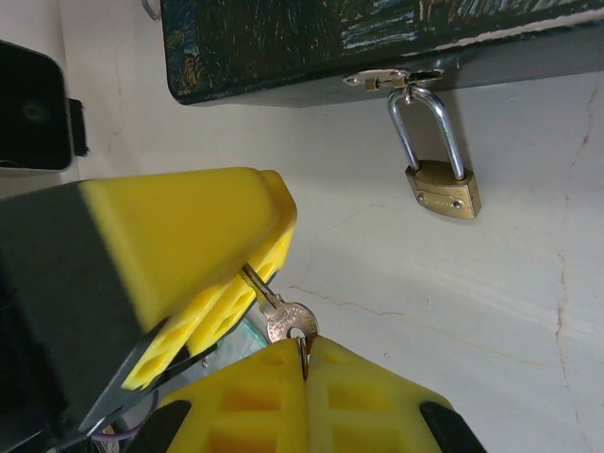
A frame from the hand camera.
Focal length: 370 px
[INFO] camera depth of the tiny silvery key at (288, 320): 9.6 cm
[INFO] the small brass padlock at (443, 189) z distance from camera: 16.1 cm
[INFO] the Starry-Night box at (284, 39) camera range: 12.9 cm
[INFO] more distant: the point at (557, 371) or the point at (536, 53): the point at (557, 371)
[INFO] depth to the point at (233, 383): 7.2 cm
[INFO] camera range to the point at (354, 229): 22.9 cm
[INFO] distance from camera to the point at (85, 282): 7.9 cm
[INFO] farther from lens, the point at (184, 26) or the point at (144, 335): the point at (184, 26)
